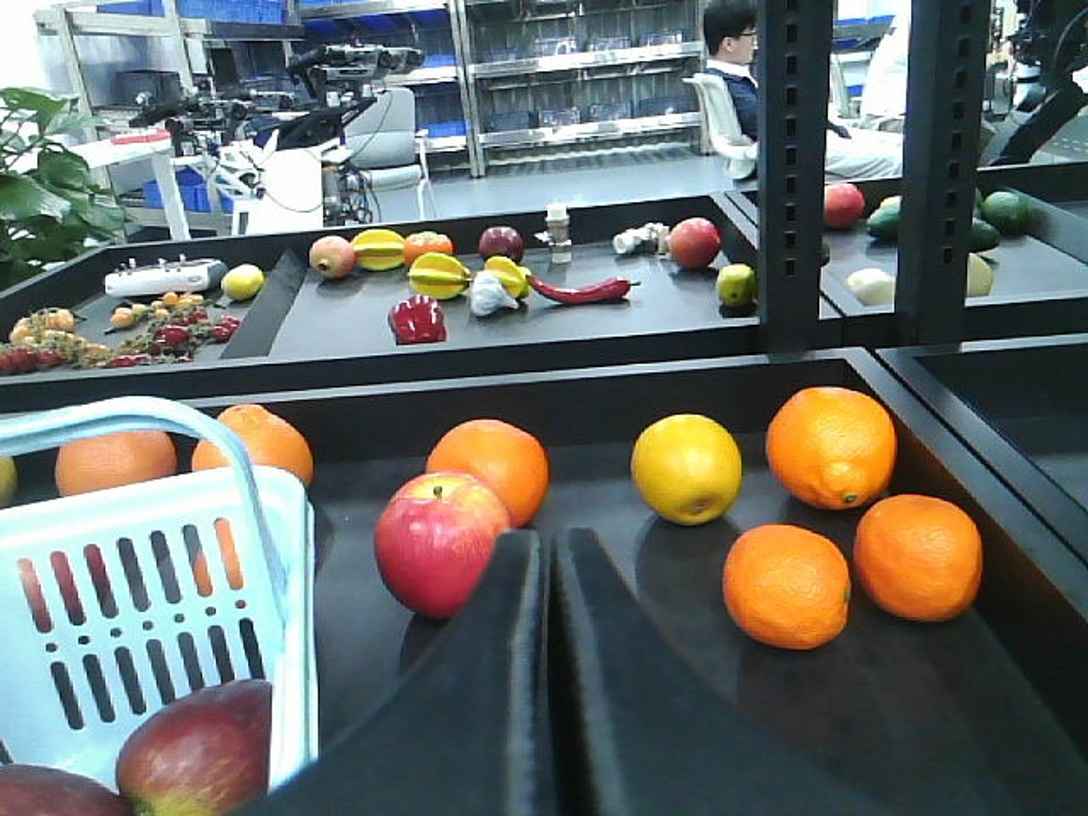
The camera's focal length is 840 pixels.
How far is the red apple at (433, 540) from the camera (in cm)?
56.0
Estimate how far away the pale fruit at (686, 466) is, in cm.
64.3
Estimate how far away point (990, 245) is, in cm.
128.7
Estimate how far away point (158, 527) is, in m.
0.46
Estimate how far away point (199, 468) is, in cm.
70.4
